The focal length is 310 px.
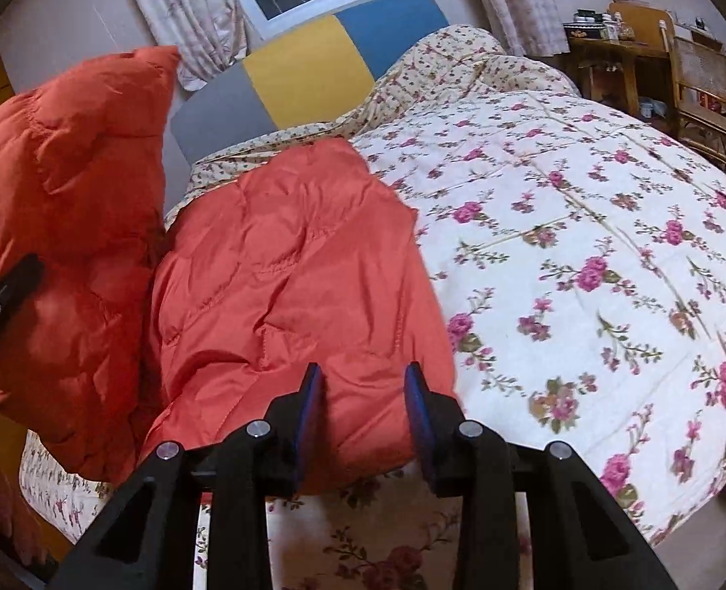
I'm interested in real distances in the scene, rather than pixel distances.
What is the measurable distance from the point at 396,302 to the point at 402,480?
0.08 meters

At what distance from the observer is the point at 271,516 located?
0.406ft

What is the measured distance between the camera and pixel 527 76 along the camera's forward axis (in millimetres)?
575

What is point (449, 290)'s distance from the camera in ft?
0.60

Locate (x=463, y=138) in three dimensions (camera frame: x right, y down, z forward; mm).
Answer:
(124, -192, 326)

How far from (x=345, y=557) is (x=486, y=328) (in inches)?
5.22

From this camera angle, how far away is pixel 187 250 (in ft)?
0.67

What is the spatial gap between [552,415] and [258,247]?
0.19m

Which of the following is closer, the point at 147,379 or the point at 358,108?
the point at 147,379

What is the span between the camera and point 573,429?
96 millimetres

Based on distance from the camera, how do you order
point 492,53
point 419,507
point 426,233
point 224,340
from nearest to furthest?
1. point 419,507
2. point 224,340
3. point 426,233
4. point 492,53

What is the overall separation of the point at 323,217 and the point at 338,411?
0.12 meters

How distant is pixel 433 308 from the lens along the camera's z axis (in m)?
0.14

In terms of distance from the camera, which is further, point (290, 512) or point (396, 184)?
point (396, 184)

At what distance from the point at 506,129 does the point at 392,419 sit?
357 mm

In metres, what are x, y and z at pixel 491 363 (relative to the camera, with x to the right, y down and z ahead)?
(0.062, 0.033, 0.136)

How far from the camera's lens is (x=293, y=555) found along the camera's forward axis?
10.4cm

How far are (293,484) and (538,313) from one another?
0.461ft

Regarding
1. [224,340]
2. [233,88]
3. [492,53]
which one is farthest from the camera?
[233,88]

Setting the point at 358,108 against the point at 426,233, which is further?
the point at 358,108

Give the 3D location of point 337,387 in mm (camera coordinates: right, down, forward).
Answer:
(-10, 38, 122)

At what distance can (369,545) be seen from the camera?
9.9cm

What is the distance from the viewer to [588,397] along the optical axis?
0.10m
